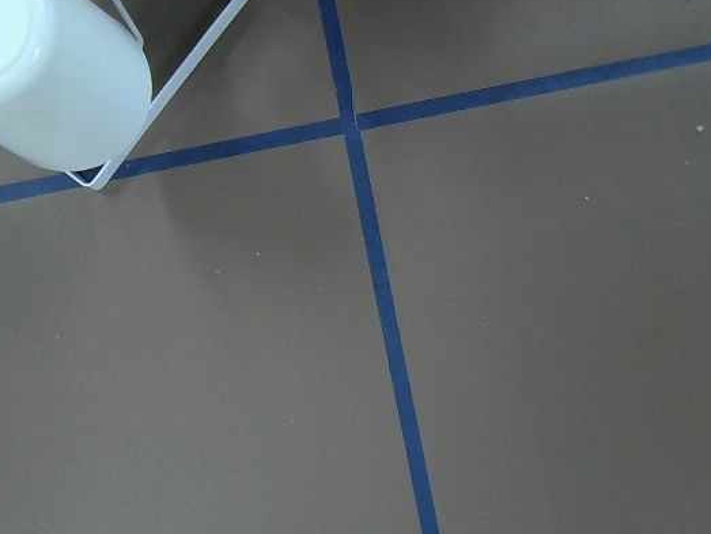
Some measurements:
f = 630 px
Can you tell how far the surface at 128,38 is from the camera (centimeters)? 27.5 cm.
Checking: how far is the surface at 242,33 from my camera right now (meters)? 0.372 m.
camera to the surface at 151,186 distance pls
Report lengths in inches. 14.6 in.
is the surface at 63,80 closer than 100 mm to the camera No.
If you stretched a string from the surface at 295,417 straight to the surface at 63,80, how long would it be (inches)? 8.7 in.
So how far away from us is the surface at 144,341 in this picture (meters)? 0.369 m.
